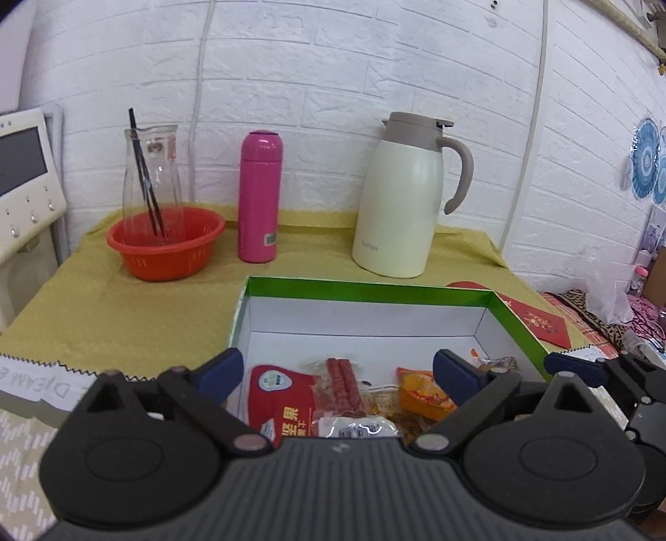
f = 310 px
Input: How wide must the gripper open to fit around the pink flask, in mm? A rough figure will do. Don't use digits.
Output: sixty-one millimetres
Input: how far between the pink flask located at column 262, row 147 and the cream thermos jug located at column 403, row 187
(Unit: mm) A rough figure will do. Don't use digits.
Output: two hundred thirteen millimetres
